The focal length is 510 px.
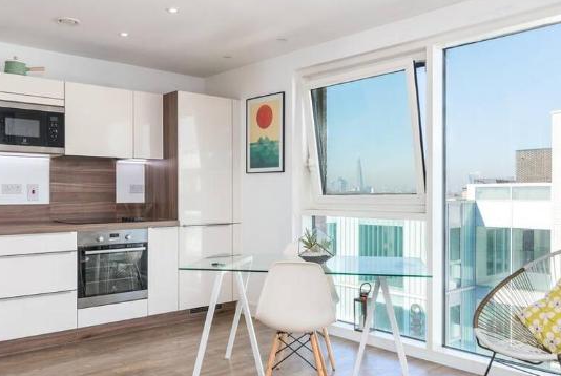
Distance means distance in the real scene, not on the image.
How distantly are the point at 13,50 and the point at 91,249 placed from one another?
1916 mm

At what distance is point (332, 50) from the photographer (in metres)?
4.52

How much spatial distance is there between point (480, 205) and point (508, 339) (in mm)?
1109

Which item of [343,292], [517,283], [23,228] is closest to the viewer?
[517,283]

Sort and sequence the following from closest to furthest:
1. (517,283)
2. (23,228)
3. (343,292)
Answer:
(517,283), (23,228), (343,292)

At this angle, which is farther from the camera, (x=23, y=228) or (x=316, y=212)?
(x=316, y=212)

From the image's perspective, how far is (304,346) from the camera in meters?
3.69

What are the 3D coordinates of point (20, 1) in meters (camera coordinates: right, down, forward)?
(-1.78, -1.27, 3.46)

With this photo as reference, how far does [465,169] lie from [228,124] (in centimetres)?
254

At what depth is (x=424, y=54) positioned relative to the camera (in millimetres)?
3953

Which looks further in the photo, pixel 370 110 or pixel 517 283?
pixel 370 110

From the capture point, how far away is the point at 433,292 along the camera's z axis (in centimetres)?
390

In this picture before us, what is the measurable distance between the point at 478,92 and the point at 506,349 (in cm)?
186

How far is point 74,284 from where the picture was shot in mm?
4238

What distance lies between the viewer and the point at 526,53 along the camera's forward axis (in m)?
3.54

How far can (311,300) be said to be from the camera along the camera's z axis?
2891 mm

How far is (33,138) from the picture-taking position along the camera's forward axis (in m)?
4.27

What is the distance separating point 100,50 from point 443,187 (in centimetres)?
330

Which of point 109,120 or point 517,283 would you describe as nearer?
point 517,283

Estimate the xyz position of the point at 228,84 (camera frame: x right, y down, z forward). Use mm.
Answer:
(-578, -1131, 5640)

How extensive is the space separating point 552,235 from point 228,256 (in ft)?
7.05

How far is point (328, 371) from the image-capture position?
11.7 ft

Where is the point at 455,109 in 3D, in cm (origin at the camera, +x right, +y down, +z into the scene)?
(129, -58, 388)
